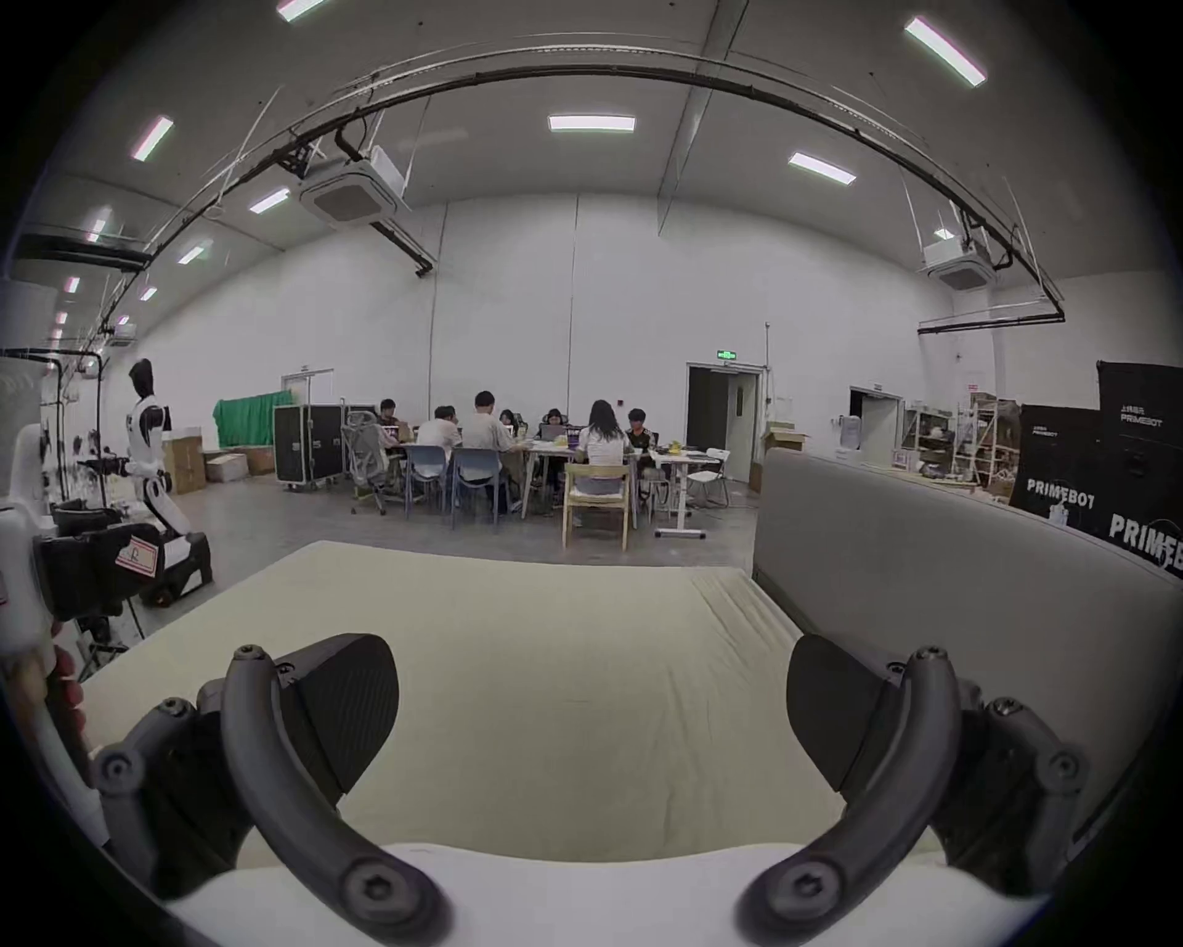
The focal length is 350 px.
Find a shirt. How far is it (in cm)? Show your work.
Location: (482, 432)
Edge pixels: (463, 428), (511, 434)
Apparent size = sqrt((511 - 463)^2 + (434 - 428)^2) = 48 px
Physical size ≈ 46.0 cm
Distance = focal length * physical size / apparent size = 350 * 46.0 / 48 = 335.4 cm
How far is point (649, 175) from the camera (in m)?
4.601
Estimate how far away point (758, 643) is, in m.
0.833
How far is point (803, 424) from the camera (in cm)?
593.6
